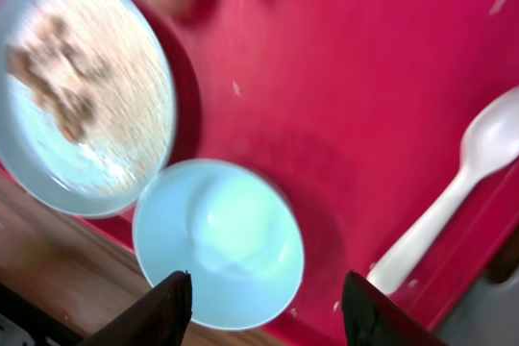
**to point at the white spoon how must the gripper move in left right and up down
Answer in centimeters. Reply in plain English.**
13.6 centimeters to the right and 1.9 centimeters up to line up with the white spoon.

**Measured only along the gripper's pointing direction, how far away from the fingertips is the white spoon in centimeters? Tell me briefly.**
10.1 centimeters along the approach axis.

